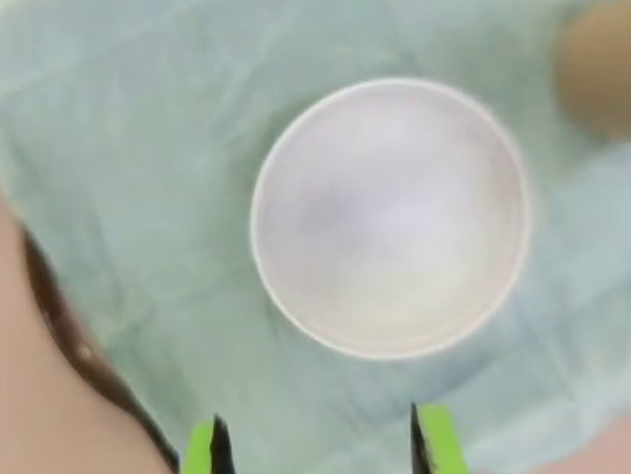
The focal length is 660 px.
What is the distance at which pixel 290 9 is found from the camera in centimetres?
27.9

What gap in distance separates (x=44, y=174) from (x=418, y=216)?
17.1 cm

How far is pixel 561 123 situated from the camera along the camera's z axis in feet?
1.036

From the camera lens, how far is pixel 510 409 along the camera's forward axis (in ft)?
1.111

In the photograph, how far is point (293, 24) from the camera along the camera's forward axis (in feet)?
0.921

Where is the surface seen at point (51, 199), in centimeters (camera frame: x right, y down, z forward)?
(-12.0, -1.7, 28.2)

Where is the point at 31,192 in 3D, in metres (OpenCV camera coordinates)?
(-0.130, -0.020, 0.280)

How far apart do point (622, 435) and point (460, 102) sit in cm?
25.3

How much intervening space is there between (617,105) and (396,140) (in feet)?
0.326

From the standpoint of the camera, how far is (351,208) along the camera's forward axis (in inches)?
11.65

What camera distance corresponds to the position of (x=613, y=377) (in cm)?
36.4

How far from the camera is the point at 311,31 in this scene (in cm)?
28.3

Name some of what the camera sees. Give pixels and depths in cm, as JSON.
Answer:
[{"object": "bowl", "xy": [391, 219], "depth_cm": 29.8}]

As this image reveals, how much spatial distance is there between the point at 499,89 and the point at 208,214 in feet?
0.498

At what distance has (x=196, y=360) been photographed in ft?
1.010
